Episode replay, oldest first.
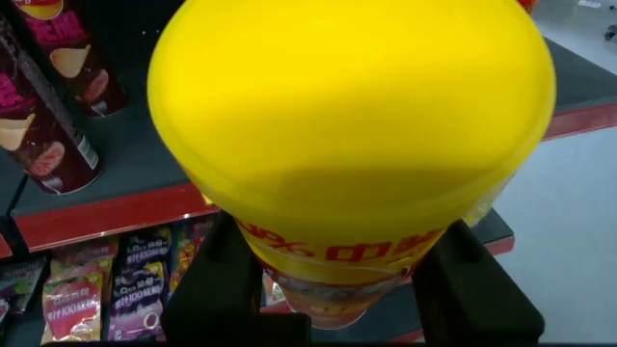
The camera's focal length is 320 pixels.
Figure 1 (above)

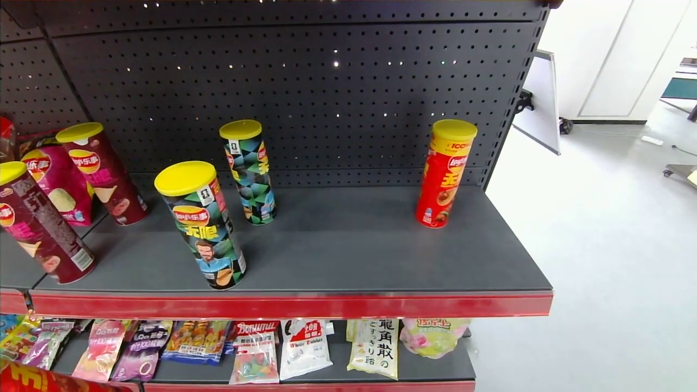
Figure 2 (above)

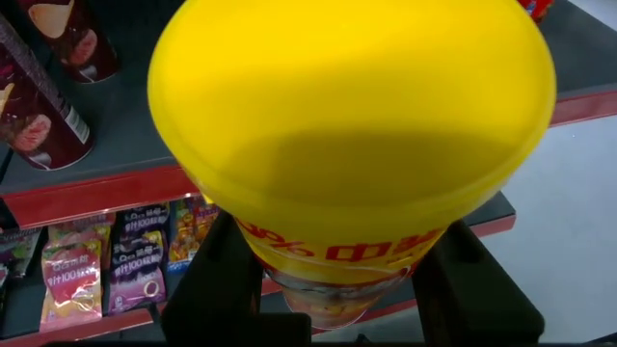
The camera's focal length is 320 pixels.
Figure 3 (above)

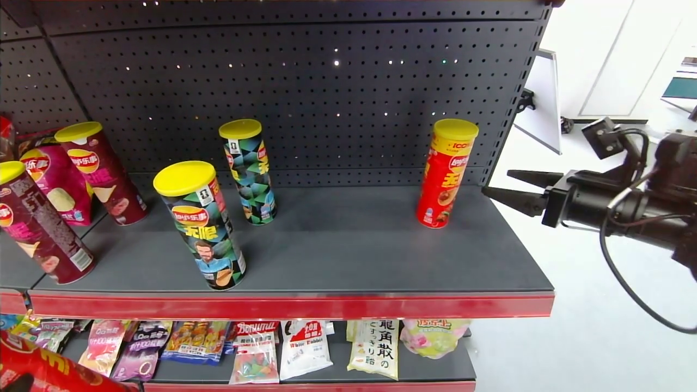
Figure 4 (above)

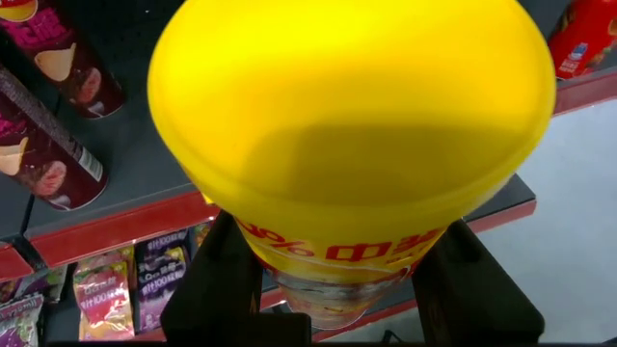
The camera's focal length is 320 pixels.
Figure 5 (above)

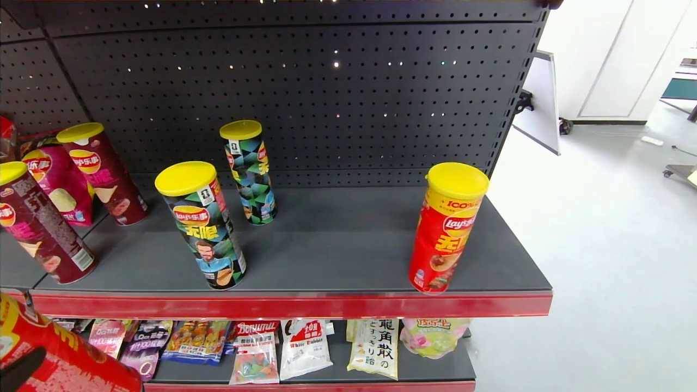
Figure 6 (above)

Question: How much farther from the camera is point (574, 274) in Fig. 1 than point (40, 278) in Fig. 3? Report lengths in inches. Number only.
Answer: 24

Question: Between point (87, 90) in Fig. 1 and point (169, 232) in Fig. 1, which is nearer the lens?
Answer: point (87, 90) in Fig. 1

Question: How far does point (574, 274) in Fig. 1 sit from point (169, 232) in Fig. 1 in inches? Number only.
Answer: 60

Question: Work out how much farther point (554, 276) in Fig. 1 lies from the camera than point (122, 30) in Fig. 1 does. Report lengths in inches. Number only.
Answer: 30

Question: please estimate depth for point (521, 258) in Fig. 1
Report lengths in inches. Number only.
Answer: 52

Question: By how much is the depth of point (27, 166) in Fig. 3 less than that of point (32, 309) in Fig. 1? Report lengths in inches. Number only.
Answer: 14

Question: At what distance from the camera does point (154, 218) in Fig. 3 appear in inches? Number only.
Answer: 29

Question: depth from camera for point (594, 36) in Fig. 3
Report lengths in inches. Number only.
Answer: 20

